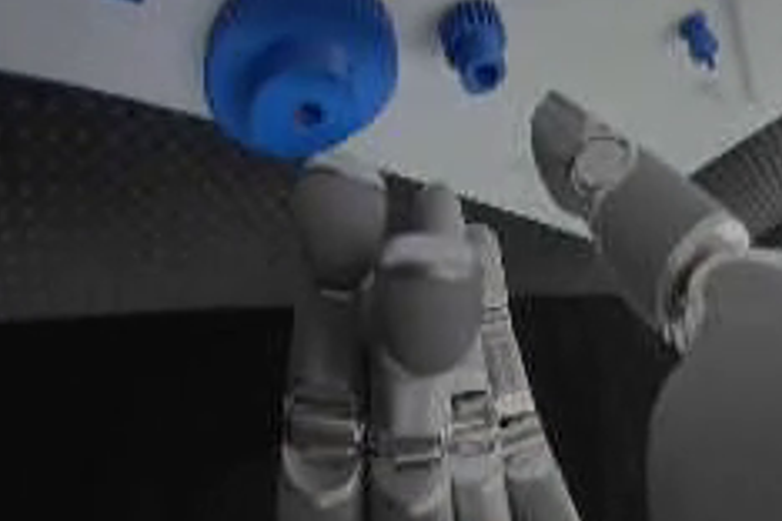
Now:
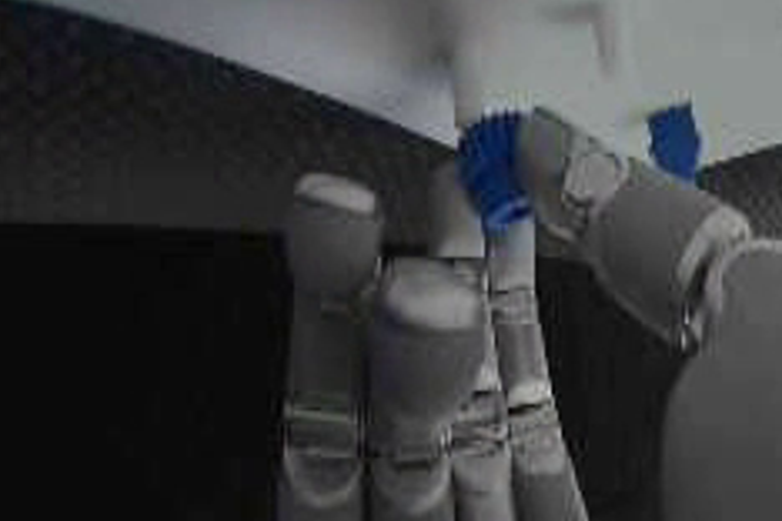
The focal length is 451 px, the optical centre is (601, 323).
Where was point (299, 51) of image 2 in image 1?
[447, 171]
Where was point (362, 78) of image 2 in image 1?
[474, 180]
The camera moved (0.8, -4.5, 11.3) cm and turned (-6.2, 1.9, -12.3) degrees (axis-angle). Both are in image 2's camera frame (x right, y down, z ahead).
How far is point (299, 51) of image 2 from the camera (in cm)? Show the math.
Match in image 1: (447, 171)
Lens distortion: too large to triangulate
Depth by eye ≈ 8.9 cm
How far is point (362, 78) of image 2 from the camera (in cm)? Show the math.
Match in image 1: (474, 180)
Lens distortion: too large to triangulate
Depth by eye ≈ 10.8 cm
